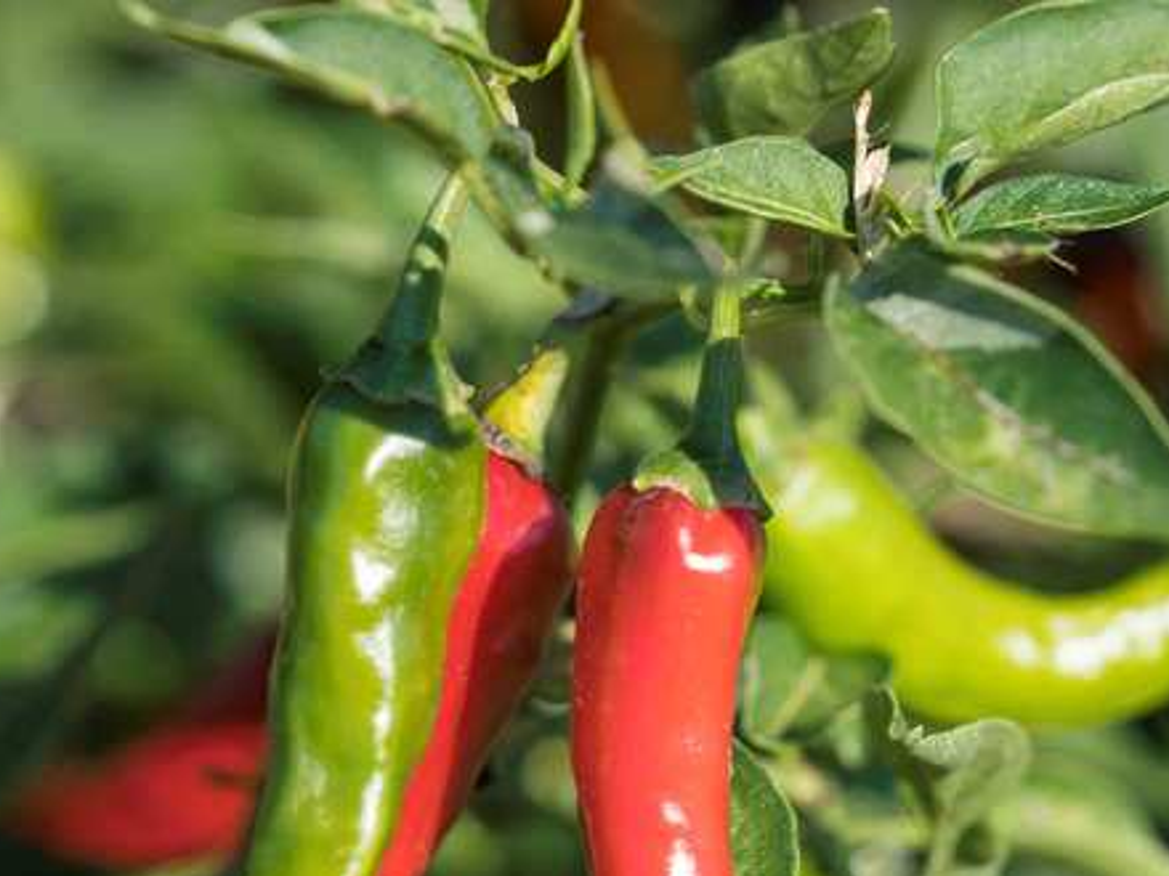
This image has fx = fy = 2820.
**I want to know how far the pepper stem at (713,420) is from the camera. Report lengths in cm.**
34.4 cm.

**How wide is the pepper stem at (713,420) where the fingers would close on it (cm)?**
0.5 cm.

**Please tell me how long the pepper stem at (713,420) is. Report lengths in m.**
0.029 m.

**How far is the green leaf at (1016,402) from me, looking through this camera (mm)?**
307 mm.

